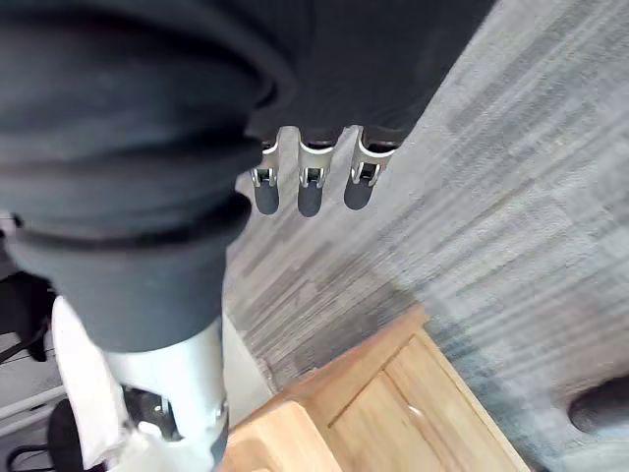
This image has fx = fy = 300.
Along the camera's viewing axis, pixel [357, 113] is 2.7 inches out.
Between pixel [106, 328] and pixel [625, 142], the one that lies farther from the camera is pixel [625, 142].
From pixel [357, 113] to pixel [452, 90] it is 23.8 inches.
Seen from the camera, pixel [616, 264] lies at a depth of 17.5 inches.
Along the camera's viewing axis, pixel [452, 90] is 21.6 inches out.
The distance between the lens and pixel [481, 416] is 20.2 inches.
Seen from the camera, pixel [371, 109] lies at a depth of 2.7 inches.
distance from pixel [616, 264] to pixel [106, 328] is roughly 25.2 inches
